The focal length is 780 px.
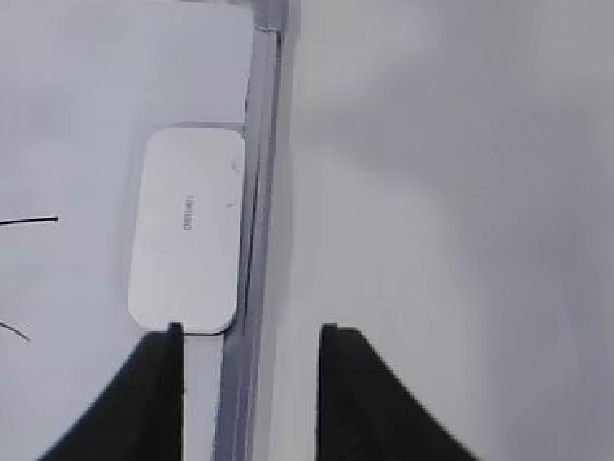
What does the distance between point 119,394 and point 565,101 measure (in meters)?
0.498

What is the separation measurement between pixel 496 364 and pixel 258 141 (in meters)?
0.201

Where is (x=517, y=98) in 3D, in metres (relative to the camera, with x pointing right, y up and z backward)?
(0.141, 0.089, -0.541)

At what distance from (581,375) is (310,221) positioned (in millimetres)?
180

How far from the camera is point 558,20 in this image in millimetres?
569

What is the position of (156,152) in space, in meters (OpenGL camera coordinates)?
(-0.092, 0.047, -0.473)

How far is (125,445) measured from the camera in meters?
0.084

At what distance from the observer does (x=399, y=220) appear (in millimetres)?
500

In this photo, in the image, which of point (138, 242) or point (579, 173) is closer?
point (138, 242)

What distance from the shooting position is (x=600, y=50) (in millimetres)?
559

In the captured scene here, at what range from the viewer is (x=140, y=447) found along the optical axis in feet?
0.285

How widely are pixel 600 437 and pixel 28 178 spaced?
372mm

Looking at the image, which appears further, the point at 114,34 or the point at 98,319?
the point at 114,34

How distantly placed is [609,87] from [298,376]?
0.953 feet

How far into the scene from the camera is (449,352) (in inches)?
18.36

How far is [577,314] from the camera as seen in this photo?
479 millimetres

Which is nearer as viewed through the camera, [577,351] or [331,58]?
[577,351]

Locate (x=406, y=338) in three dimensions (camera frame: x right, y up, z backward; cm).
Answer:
(5.8, -6.4, -46.9)

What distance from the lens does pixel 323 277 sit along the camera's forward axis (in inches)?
18.98

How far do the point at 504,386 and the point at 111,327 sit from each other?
22.8cm

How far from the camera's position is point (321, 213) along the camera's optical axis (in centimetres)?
50.0
